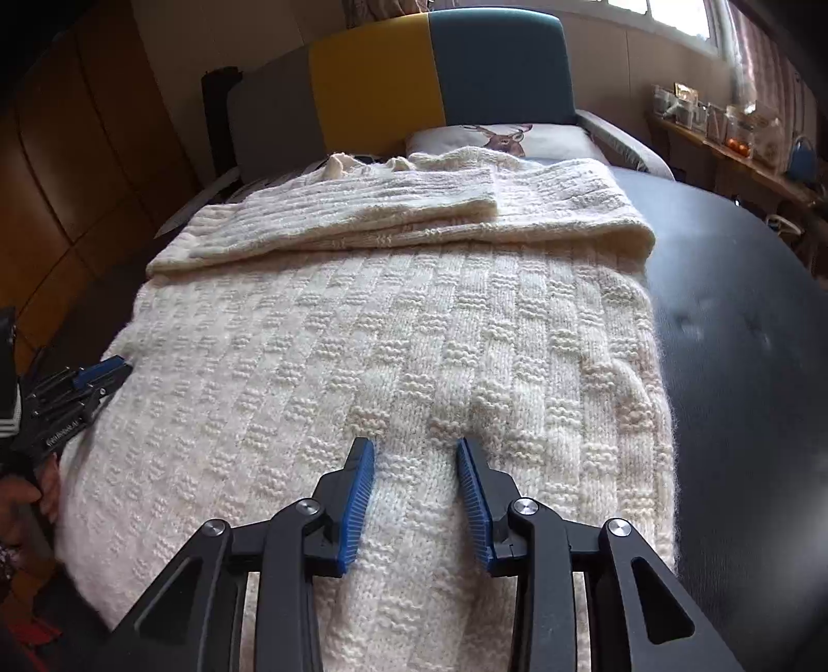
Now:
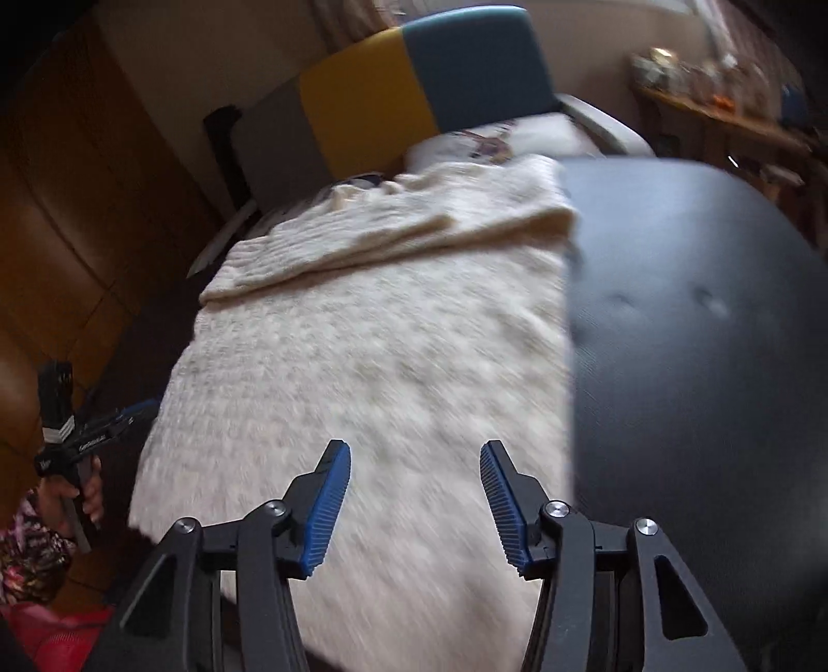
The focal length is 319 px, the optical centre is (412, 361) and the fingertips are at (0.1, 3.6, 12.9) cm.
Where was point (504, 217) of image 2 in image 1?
[558, 216]
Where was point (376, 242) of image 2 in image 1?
[384, 221]
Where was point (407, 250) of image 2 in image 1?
[427, 238]
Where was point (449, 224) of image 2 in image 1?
[490, 213]
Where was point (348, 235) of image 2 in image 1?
[345, 208]
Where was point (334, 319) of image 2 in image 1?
[313, 316]
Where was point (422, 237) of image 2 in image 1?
[450, 224]
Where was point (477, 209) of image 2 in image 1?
[521, 203]
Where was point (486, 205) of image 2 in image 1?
[532, 201]
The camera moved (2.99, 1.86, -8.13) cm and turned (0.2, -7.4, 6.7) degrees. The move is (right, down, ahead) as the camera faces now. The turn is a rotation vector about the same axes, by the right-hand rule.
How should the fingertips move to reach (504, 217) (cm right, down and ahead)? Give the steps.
Match in image 1: (558, 216)
Lens distortion: too large to triangulate
Depth by eye ~ 25.2 cm
Right of the camera ~ 8.1 cm
Down from the camera ~ -12.7 cm
Offset = (right, down, depth) - fingertips = (8.1, -12.7, 25.2) - (0.1, 3.6, 12.9) = (8.0, -16.3, 12.3) cm
Would closing now pinch that exact spot? no
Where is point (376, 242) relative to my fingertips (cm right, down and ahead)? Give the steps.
Match in image 1: (384, 221)
Lens distortion: small
Corrected for the turn = (384, 221) rotated by (-0.2, 7.4, -6.7) degrees = (409, 225)
Parallax in x = 409 - 376 = 33 px
Pixels from centre = 409 - 412 = -3 px
Depth = (focal length * move right - pixels from centre * move ahead) / parallax = (319 * 2.99 - (-3) * (-8.13)) / 33 = (953.81 - 24.39) / 33 = 929.42 / 33 = 28.2 cm
Right of the camera ~ -3.4 cm
Down from the camera ~ -11.2 cm
Offset = (right, down, depth) - fingertips = (-3.4, -11.2, 28.2) - (0.1, 3.6, 12.9) = (-3.5, -14.8, 15.3) cm
Would closing now pinch that exact spot? no
